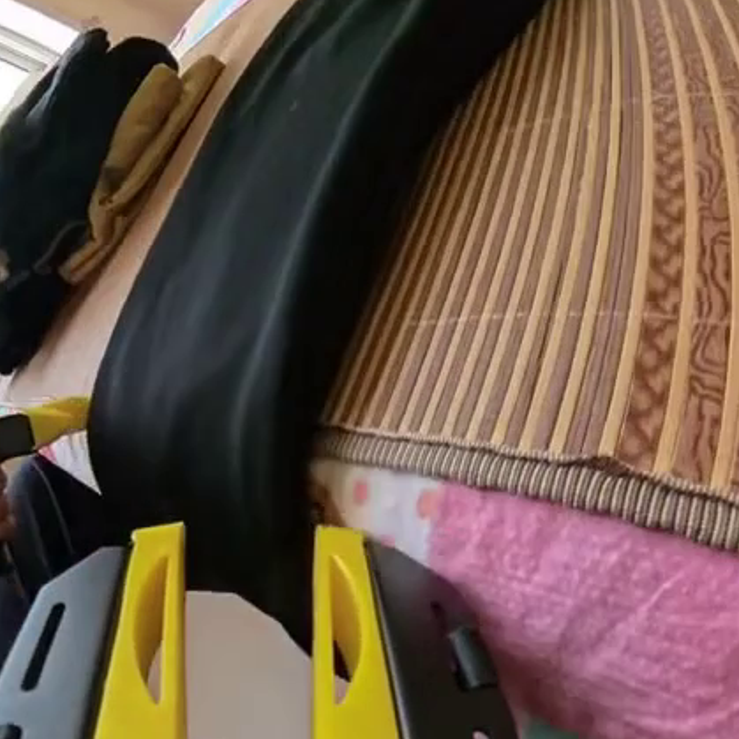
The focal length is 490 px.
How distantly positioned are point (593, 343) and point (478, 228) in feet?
0.205

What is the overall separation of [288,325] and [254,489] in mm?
54

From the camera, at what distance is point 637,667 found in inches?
3.24

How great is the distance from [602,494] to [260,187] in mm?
198

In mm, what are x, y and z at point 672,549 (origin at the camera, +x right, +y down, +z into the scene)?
(61, 29, 85)

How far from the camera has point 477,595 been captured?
10.9 cm

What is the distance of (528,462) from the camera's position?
0.359 feet

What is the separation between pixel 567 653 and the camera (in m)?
0.093

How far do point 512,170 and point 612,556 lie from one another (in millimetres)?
128

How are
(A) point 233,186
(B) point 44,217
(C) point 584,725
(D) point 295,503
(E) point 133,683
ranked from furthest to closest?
(B) point 44,217 > (A) point 233,186 > (D) point 295,503 > (C) point 584,725 > (E) point 133,683

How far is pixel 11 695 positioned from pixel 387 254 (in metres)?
0.178

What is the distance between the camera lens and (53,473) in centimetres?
41.5

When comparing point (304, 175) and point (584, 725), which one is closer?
point (584, 725)

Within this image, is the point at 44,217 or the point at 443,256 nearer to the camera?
the point at 443,256

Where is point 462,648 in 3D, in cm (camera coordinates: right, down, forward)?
(1.9, 4.8, 8.0)

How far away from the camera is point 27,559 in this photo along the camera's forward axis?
1.141ft

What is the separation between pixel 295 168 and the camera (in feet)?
0.700

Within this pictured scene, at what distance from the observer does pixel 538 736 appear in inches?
3.77

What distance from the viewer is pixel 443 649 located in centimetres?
7.9

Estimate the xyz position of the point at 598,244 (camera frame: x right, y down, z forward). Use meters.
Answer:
(0.061, -0.036, 0.131)

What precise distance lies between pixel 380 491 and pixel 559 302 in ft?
0.230

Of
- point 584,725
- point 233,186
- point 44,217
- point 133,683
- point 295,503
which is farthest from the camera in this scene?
point 44,217
